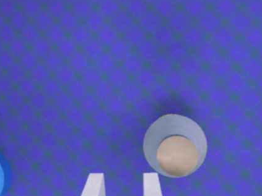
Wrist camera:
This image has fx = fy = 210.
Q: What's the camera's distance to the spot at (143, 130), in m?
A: About 0.315 meters.
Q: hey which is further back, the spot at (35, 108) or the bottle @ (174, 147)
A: The spot at (35, 108).
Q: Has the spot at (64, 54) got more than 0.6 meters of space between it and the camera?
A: No.
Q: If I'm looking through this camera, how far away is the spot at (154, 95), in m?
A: About 0.317 meters.
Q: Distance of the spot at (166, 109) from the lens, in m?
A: About 0.312 meters.
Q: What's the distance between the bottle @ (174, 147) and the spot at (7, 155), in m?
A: About 0.309 meters.
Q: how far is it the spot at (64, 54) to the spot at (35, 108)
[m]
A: About 0.097 meters.
